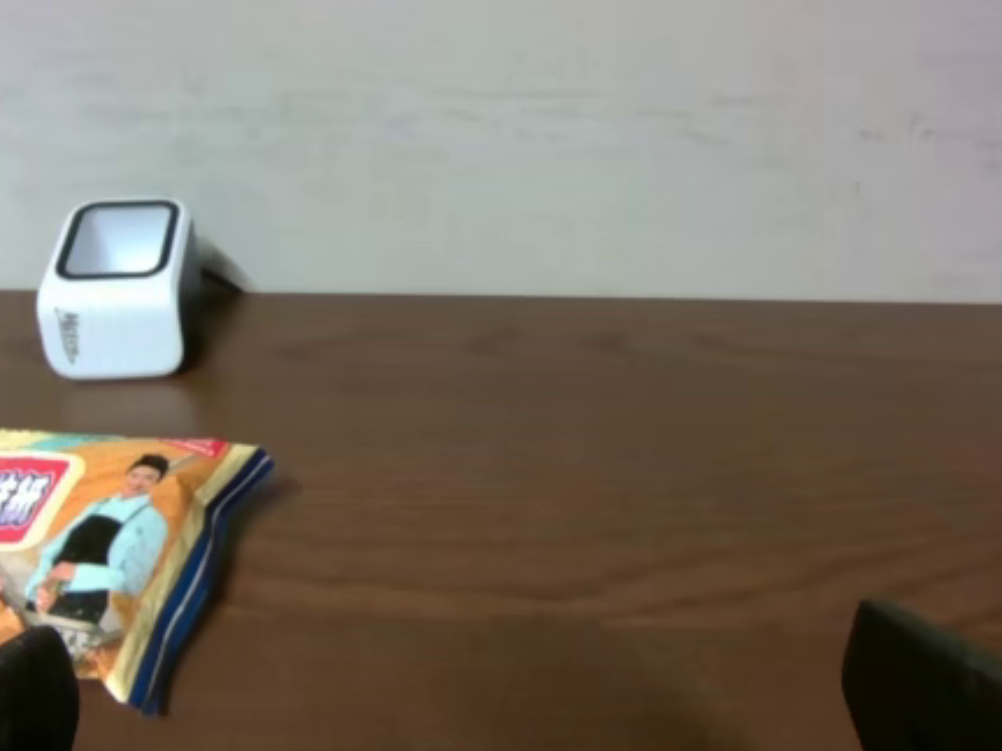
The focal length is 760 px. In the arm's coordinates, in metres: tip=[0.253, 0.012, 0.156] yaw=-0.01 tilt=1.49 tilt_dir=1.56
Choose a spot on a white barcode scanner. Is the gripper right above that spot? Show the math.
White barcode scanner: at (122, 282)
Where the gripper would land: below the picture
Error right in the picture ≈ -0.203 m
Error up in the picture ≈ 0.381 m
Picture right, in the arm's axes = (cos(yaw), sin(yaw)) = (cos(-0.01), sin(-0.01)) = (1.000, -0.010)
Picture up, in the arm's axes = (-sin(yaw), cos(yaw)) = (0.010, 1.000)
Move = error right × picture right + error up × picture up = -0.203 × (1.000, -0.010) + 0.381 × (0.010, 1.000) = (-0.199, 0.383) m
New position = tip + move = (0.253, 0.012) + (-0.199, 0.383) = (0.054, 0.395) m
Length of the move = √((-0.199)² + 0.383²) = 0.432 m
Lined up (within 0.02 m)? 0.432 ≥ 0.02, so no
